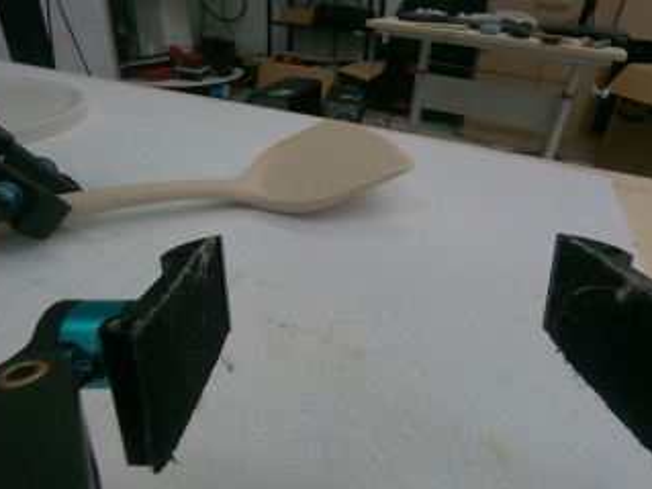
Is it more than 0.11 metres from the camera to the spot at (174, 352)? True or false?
False
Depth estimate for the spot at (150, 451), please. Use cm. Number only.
6.8
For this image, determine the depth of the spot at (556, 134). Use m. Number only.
1.698
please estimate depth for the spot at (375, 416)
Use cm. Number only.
15.2
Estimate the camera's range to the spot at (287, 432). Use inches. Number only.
5.7
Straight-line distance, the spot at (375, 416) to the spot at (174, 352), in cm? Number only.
9.7
